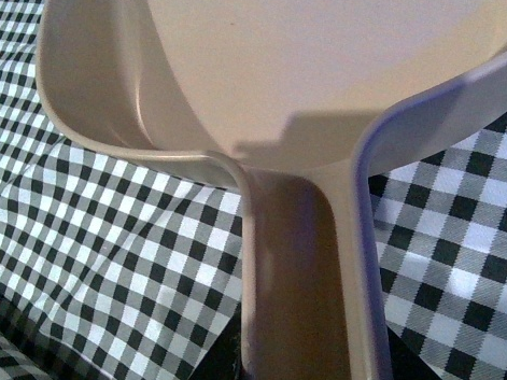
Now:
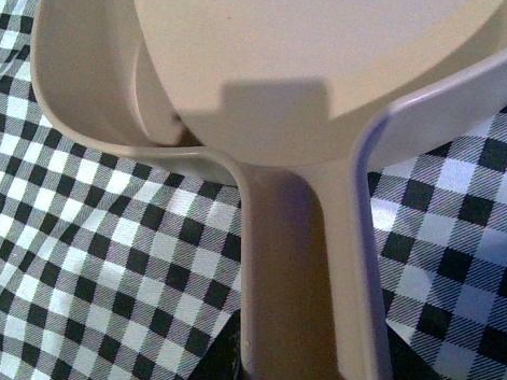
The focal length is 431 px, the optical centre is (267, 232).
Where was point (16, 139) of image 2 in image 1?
[108, 158]
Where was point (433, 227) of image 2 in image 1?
[429, 220]
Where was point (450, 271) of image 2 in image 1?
[443, 256]
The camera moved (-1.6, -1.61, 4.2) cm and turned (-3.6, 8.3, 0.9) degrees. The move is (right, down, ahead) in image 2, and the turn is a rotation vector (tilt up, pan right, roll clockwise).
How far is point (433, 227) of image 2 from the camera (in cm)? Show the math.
Match in image 1: (429, 220)
Lens distortion: small
Without the rotation = (429, 220) rotated by (3.6, -8.3, -0.9) degrees = (361, 192)
Shift in x = 361 - 433 = -72 px
Pixels from centre = 361 - 267 = 94 px
Depth = (focal length * move right - pixels from centre * move ahead) / shift = (431 * (-1.6) - 94 * 4.2) / (-72) = (-689.6 - 394.8) / (-72) = -1084.4 / (-72) = 15.1 cm
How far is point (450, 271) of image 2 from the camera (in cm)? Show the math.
Match in image 1: (443, 256)
Lens distortion: small
Without the rotation = (443, 256) rotated by (3.6, -8.3, -0.9) degrees = (374, 226)
Shift in x = 374 - 450 = -76 px
Pixels from centre = 374 - 267 = 107 px
Depth = (focal length * move right - pixels from centre * move ahead) / shift = (431 * (-1.6) - 107 * 4.2) / (-76) = (-689.6 - 449.4) / (-76) = -1139 / (-76) = 15.0 cm
